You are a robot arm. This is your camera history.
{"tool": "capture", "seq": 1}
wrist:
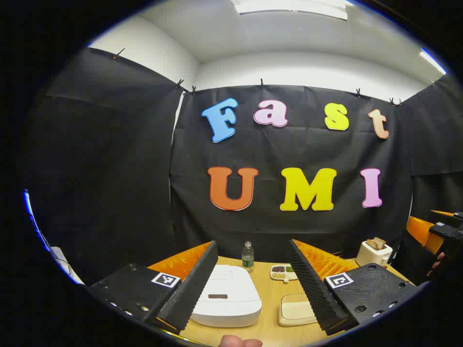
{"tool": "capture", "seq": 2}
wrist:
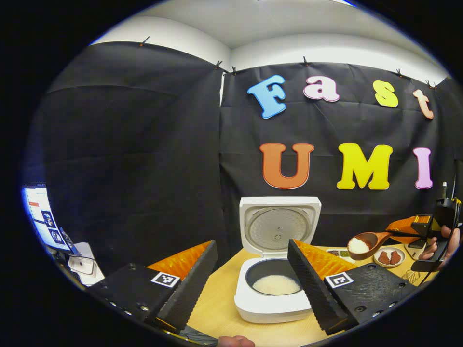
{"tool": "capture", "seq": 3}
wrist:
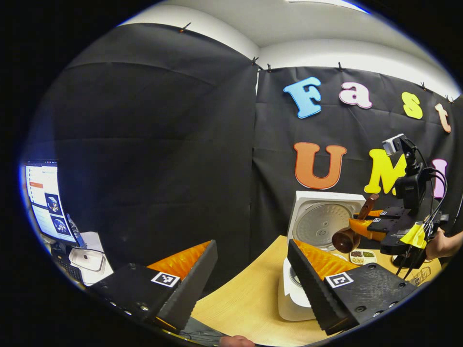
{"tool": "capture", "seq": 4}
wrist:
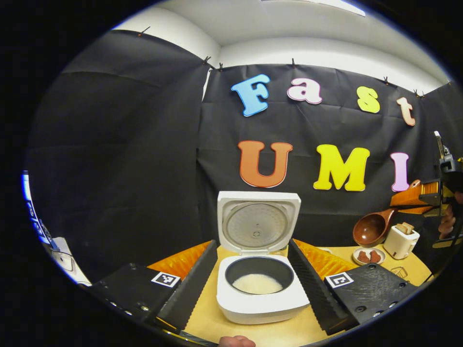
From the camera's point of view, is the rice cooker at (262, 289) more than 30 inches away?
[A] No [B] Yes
[A] No
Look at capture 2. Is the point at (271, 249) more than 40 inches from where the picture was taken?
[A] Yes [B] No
[B] No
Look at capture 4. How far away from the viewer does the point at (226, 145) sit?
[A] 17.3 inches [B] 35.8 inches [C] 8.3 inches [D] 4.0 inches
[B] 35.8 inches
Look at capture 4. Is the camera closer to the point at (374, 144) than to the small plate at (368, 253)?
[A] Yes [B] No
[B] No
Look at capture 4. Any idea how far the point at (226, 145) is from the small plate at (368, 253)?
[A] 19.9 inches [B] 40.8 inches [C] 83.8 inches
[B] 40.8 inches
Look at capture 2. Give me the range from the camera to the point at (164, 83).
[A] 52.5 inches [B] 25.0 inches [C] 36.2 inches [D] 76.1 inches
[B] 25.0 inches
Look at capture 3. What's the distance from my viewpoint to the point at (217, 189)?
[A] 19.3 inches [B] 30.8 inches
[B] 30.8 inches
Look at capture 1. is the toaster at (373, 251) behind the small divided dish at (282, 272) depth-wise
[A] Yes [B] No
[B] No
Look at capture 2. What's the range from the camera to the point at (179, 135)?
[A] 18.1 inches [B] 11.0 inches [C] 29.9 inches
[C] 29.9 inches
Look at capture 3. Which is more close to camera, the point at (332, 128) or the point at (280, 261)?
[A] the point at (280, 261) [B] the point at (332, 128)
[A] the point at (280, 261)
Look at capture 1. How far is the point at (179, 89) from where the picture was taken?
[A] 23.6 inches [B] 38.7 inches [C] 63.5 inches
[B] 38.7 inches
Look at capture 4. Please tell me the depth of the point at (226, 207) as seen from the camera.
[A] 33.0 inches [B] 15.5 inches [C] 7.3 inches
[B] 15.5 inches
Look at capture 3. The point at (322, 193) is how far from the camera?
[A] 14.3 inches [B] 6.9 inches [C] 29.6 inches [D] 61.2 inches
[A] 14.3 inches
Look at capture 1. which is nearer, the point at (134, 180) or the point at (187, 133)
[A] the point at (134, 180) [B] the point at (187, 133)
[A] the point at (134, 180)
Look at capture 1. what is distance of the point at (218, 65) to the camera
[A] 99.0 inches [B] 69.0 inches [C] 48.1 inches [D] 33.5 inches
[C] 48.1 inches
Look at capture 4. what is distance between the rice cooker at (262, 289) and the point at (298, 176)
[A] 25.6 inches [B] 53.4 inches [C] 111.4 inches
[A] 25.6 inches
